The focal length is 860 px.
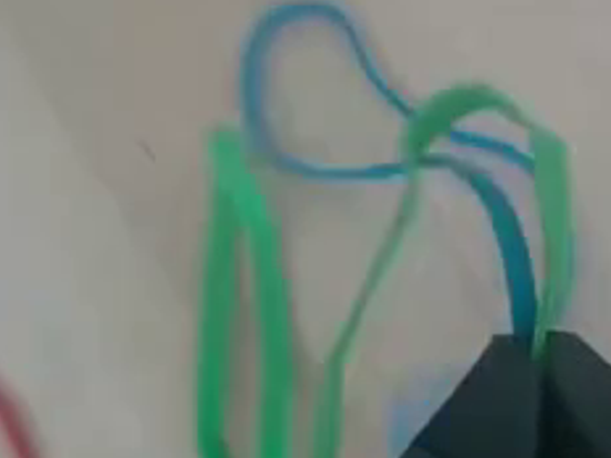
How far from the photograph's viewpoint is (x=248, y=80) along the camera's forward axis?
18.3 centimetres

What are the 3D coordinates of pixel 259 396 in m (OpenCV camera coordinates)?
(-0.008, 0.033, 0.170)

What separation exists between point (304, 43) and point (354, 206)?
1.45 inches

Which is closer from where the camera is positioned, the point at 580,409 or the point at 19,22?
the point at 580,409

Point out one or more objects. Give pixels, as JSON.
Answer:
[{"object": "green rubber band", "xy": [417, 140]}]

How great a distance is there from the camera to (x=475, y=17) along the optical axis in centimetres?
17.1

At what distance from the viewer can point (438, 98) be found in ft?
0.560

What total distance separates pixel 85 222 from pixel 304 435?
0.065 meters

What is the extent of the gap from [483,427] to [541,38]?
111 millimetres

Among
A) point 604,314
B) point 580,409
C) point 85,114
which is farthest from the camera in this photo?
point 85,114

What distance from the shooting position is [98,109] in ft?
0.631

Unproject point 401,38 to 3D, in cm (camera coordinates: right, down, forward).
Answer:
(2.0, -3.9, 17.5)

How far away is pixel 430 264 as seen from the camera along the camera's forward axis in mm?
165

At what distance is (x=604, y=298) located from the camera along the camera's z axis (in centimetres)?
15.4

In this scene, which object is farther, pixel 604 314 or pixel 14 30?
pixel 14 30

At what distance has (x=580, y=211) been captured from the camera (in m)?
0.158

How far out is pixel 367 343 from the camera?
0.166m

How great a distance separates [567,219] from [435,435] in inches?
3.73
